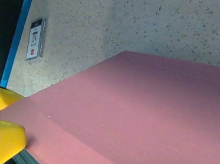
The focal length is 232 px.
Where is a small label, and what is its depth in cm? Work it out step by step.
Location: (35, 37)
Edge pixels: (33, 59), (38, 18)
Span in the image = sqrt((38 - 33)^2 + (59 - 18)^2) = 41 px
Physical span ≈ 8.9 cm
Distance = focal length * physical span / span in the image = 232 * 8.9 / 41 = 50.4 cm
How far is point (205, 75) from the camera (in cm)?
19.7
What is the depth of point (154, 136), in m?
0.135
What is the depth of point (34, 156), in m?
0.145
